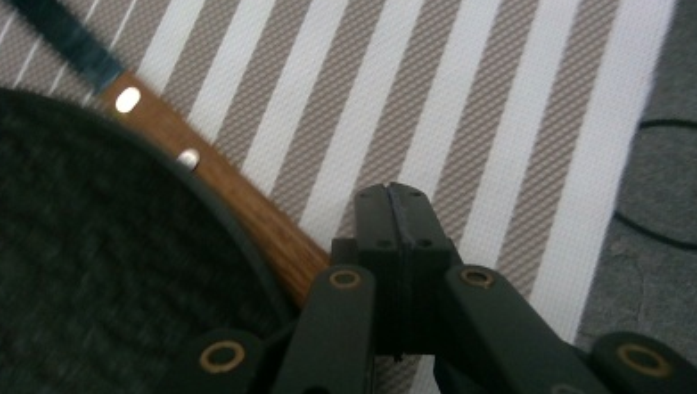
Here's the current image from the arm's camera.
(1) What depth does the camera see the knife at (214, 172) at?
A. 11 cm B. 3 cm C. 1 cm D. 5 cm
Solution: A
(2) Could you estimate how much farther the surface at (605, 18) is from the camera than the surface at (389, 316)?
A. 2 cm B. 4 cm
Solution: B
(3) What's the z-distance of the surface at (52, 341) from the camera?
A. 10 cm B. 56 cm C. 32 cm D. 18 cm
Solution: A
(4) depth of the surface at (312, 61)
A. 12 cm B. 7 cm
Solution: A
